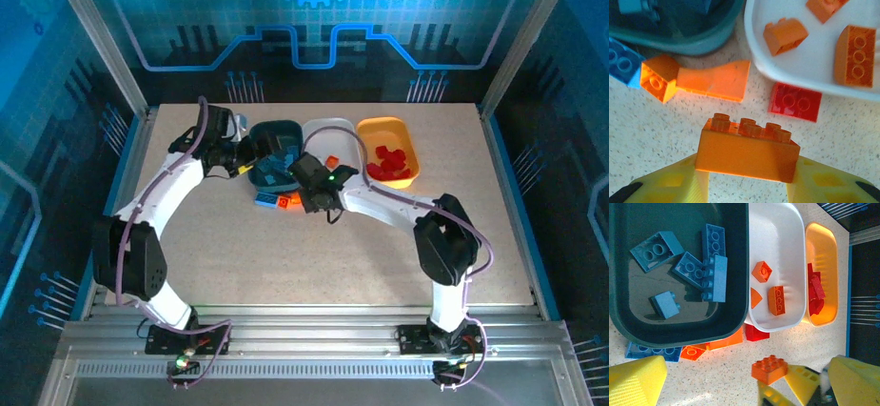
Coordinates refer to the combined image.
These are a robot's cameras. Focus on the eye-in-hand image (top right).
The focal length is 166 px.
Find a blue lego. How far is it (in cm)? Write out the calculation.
Pixel: (621, 63)
Opposite edges: (615, 77), (632, 50)
Apparent size = √((632 - 615)² + (77 - 50)²) = 32 px
True size ≈ 3.1 cm
Distance from the camera = focal length × true size / apparent size = 166 × 3.1 / 32 = 16.1 cm
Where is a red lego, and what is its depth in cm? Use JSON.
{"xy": [795, 102], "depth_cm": 16.7}
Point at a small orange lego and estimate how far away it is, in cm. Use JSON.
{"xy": [656, 77], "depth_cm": 15.8}
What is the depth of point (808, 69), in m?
0.19
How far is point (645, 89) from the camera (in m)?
0.17
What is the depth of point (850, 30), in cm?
17.4
